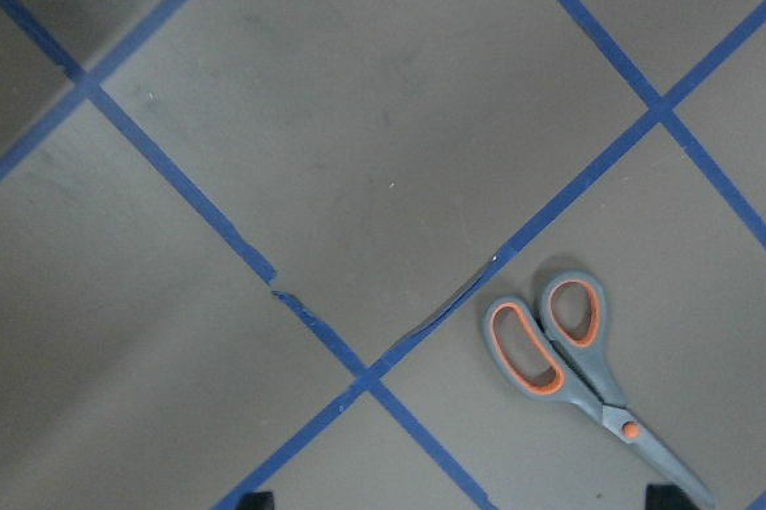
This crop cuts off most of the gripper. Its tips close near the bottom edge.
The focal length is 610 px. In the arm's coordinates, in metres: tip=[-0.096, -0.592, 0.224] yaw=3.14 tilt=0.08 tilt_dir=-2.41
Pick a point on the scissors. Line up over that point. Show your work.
Scissors: at (578, 377)
Spot straight below the gripper: (414, 359)
Error right in the image: about 0.099 m
Error up in the image: about -0.013 m
Image right, in the arm's axes = (cos(yaw), sin(yaw)) = (cos(3.14), sin(3.14)) = (-1.000, 0.002)
Image up, in the arm's axes = (-sin(yaw), cos(yaw)) = (-0.002, -1.000)
Move = error right * image right + error up * image up = 0.099 * (-1.000, 0.002) + (-0.013) * (-0.002, -1.000) = (-0.099, 0.013) m
New position = tip + move = (-0.096, -0.592) + (-0.099, 0.013) = (-0.195, -0.579) m
Length of the move = sqrt((-0.099)^2 + 0.013^2) = 0.100 m
Lined up already (within 0.02 m)? 0.100 >= 0.02, so no
